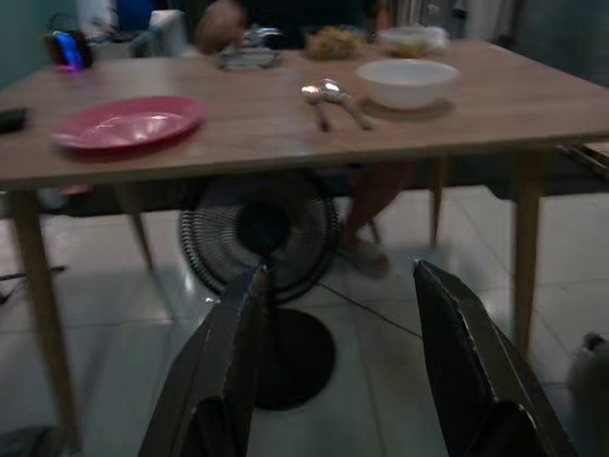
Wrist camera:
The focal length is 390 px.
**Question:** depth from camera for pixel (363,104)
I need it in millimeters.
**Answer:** The depth is 646 mm.

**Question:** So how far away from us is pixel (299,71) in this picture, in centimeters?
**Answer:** Looks like 84.5 cm.

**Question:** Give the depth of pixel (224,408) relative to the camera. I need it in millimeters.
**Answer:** Estimated at 71 mm.

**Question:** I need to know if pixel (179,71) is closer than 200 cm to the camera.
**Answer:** Yep.

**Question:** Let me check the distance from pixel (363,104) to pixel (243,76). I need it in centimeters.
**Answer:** Around 31.6 cm.

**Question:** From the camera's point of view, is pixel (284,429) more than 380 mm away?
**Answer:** Yep.

